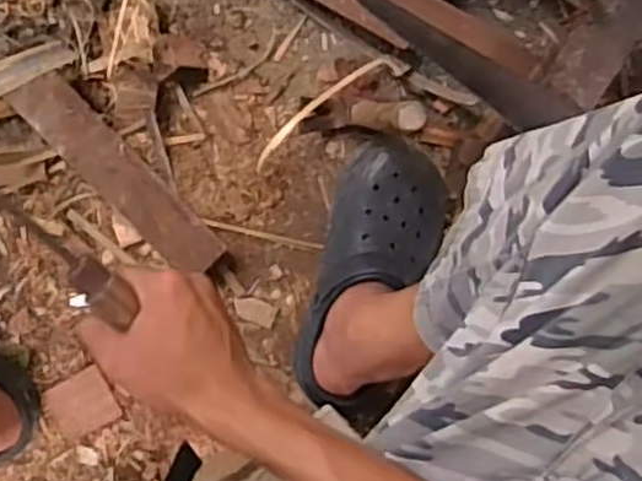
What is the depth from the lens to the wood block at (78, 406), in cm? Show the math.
Edge pixels: (52, 421), (111, 388)
Physical size across the line of sight ≈ 6.9 cm
Size in pixels = √((111 − 52)² + (421 − 388)²) = 68 px
Focal length ≈ 800 px
Depth = focal length × physical size ÷ size in pixels = 800 × 6.9 ÷ 68 = 81.2 cm
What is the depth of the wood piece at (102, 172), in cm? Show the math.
Edge pixels: (27, 83), (209, 270)
Physical size across the line of sight ≈ 26.5 cm
Size in pixels = √((209 − 27)² + (270 − 83)²) = 261 px
Depth = focal length × physical size ÷ size in pixels = 800 × 26.5 ÷ 261 = 81.2 cm
